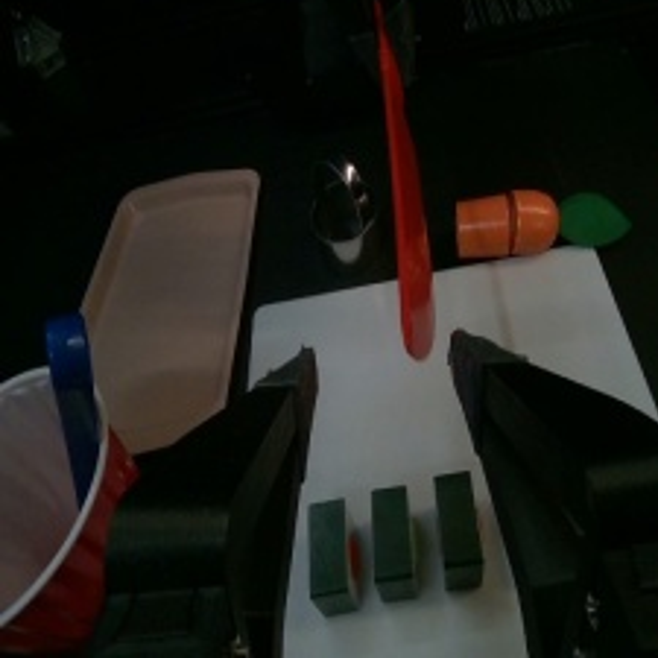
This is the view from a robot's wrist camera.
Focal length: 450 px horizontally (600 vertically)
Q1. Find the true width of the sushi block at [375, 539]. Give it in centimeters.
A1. approximately 1.9 cm

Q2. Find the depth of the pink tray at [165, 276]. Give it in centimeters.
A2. approximately 39.2 cm

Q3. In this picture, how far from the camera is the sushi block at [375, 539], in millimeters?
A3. approximately 226 mm

